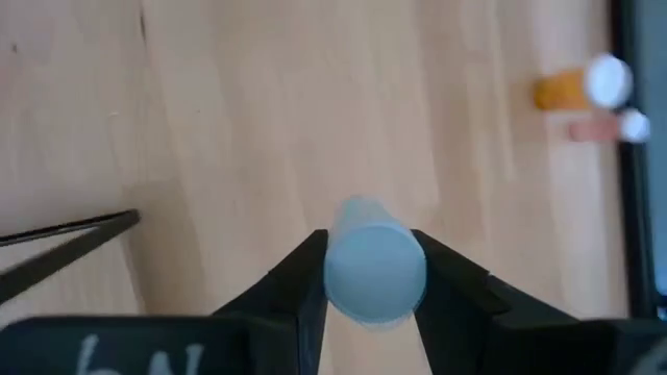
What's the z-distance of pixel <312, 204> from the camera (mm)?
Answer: Roughly 313 mm.
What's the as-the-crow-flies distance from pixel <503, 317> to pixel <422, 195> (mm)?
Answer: ~291 mm
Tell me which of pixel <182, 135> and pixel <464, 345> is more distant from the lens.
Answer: Probably pixel <182, 135>.
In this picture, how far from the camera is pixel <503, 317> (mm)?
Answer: It's 56 mm away.
